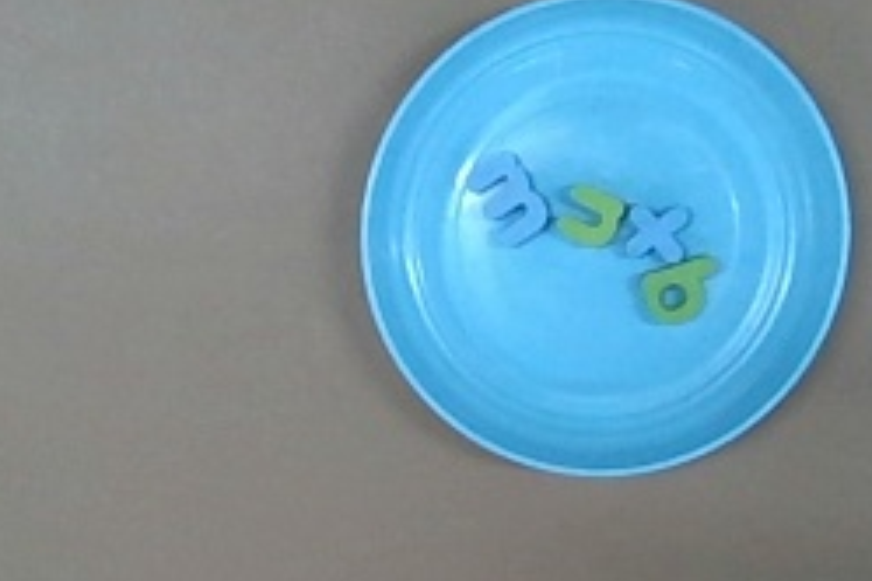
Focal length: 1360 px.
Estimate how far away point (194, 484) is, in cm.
61.5
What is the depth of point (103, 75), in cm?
59.4
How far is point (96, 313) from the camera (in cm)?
60.9
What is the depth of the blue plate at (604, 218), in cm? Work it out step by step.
Actual size ≈ 19.9 cm
Opposite edges: (362, 232), (849, 232)
Size in the image = 849 − 362 = 487 px
Distance from the camera = focal length × actual size / size in the image = 1360 × 19.9 / 487 = 55.6 cm
